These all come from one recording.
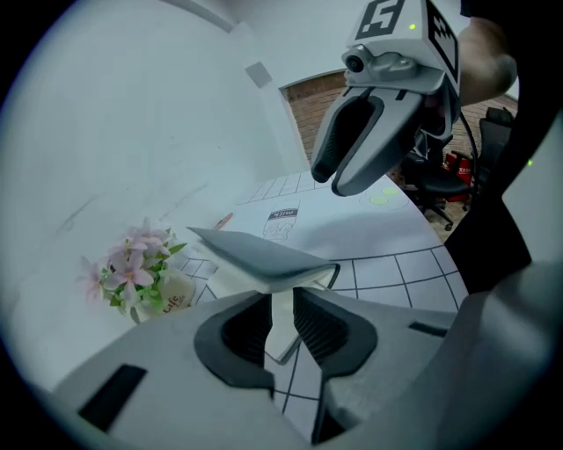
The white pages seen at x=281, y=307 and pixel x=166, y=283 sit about 20.9 centimeters from each other.
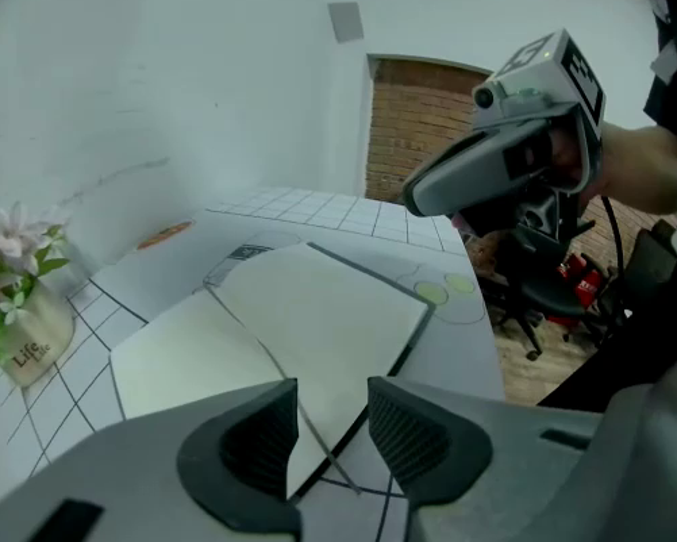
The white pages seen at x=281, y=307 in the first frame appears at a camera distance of 16.8 centimeters.
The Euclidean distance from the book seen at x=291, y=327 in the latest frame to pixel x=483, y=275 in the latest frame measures 181.8 centimeters.
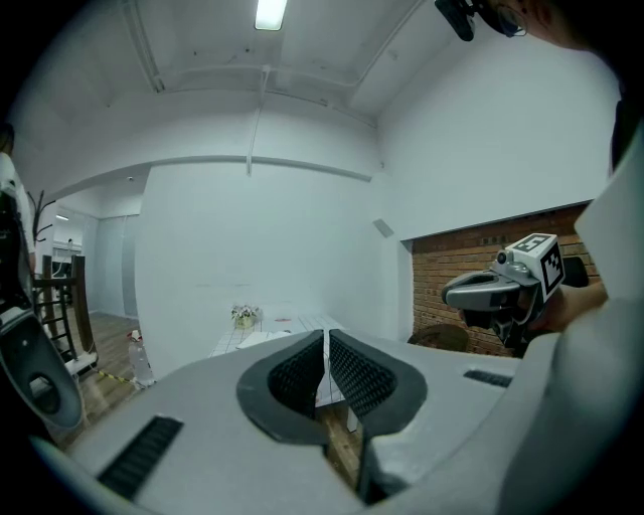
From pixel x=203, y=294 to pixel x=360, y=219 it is 159.7 centimeters.
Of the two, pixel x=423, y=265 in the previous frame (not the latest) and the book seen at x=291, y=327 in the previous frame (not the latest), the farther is pixel x=423, y=265 in the previous frame (not the latest).
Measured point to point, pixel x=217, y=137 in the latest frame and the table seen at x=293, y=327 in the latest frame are 184.8 centimeters apart.
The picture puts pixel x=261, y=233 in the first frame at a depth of 33.8 centimeters.
